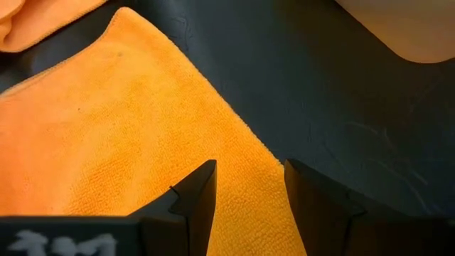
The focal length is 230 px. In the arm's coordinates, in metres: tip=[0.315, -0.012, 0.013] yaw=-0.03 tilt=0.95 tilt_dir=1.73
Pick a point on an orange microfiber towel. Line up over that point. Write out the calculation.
Orange microfiber towel: at (119, 119)
Going straight down, the gripper lands at: (256, 183)
Gap right in the picture ≈ -0.100 m
Gap up in the picture ≈ 0.055 m
Picture right, in the arm's axes = (cos(yaw), sin(yaw)) = (cos(-0.03), sin(-0.03)) = (1.000, -0.030)
Picture up, in the arm's axes = (-sin(yaw), cos(yaw)) = (0.030, 1.000)
Move = gap right · picture right + gap up · picture up = -0.100 · (1.000, -0.030) + 0.055 · (0.030, 1.000) = (-0.098, 0.058) m
Target = tip + move = (0.315, -0.012) + (-0.098, 0.058) = (0.217, 0.046) m
Length of the move = √((-0.098)² + 0.058²) = 0.114 m
Lined up already (within 0.02 m)? 0.114 ≥ 0.02, so no
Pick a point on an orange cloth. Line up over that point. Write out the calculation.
Orange cloth: at (32, 18)
Going straight down, the gripper lands at: (256, 183)
Gap right in the picture ≈ -0.275 m
Gap up in the picture ≈ 0.239 m
Picture right, in the arm's axes = (cos(yaw), sin(yaw)) = (cos(-0.03), sin(-0.03)) = (1.000, -0.030)
Picture up, in the arm's axes = (-sin(yaw), cos(yaw)) = (0.030, 1.000)
Move = gap right · picture right + gap up · picture up = -0.275 · (1.000, -0.030) + 0.239 · (0.030, 1.000) = (-0.268, 0.247) m
Target = tip + move = (0.315, -0.012) + (-0.268, 0.247) = (0.047, 0.235) m
Length of the move = √((-0.268)² + 0.247²) = 0.364 m
Lined up already (within 0.02 m)? 0.364 ≥ 0.02, so no
